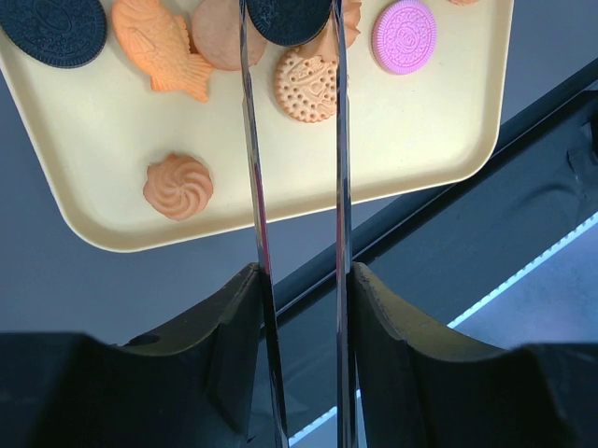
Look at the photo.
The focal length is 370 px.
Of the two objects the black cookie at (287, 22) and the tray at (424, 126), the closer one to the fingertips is the black cookie.
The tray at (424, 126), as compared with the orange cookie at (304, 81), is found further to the right in the image.
